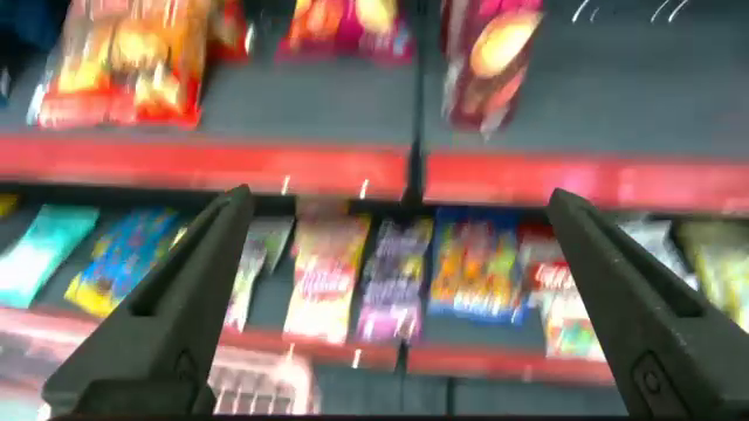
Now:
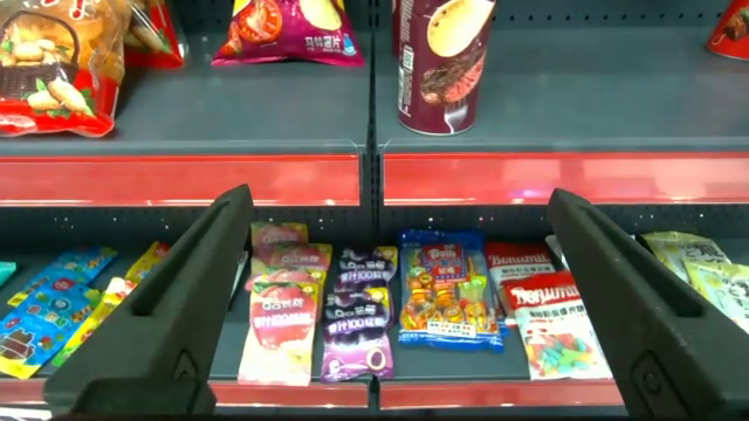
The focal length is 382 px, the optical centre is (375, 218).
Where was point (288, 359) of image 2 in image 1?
[329, 319]
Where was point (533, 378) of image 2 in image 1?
[548, 356]
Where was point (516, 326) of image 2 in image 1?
[538, 304]
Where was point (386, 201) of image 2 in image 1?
[425, 195]
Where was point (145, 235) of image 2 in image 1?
[202, 200]
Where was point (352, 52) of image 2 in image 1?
[401, 53]
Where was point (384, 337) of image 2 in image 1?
[413, 306]
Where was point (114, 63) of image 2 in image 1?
[196, 64]
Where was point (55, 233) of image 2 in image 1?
[125, 194]
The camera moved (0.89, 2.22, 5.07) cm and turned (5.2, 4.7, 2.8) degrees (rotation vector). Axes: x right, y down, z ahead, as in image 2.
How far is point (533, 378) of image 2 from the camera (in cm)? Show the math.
Match in image 1: (548, 356)
Lens distortion: small
Corrected for the turn = (548, 356) rotated by (-5.2, -4.7, -2.8) degrees = (524, 383)
Disparity in x = 524 - 533 = -9 px, too small to triangulate
Estimated depth ≈ 56.1 cm
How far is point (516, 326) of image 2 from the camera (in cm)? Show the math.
Match in image 1: (538, 304)
Lens distortion: small
Corrected for the turn = (538, 304) rotated by (-5.2, -4.7, -2.8) degrees = (510, 331)
Disparity in x = 510 - 516 = -6 px, too small to triangulate
Estimated depth ≈ 61.1 cm
